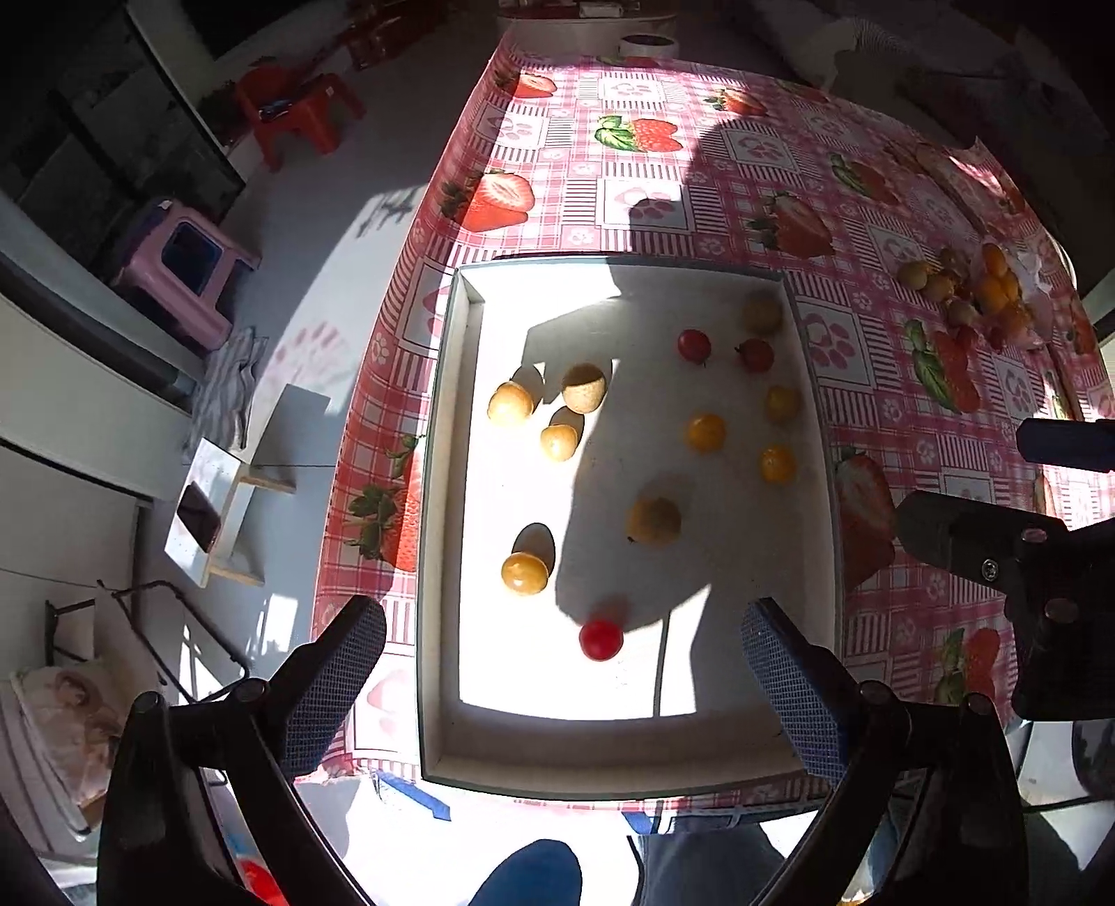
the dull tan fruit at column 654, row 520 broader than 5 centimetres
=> No
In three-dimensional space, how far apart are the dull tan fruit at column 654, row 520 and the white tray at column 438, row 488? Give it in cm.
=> 11.3
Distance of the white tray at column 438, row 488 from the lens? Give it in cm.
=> 22.3
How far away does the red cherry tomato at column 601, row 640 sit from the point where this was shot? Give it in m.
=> 0.195
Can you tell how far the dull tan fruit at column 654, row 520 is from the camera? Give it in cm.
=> 20.5
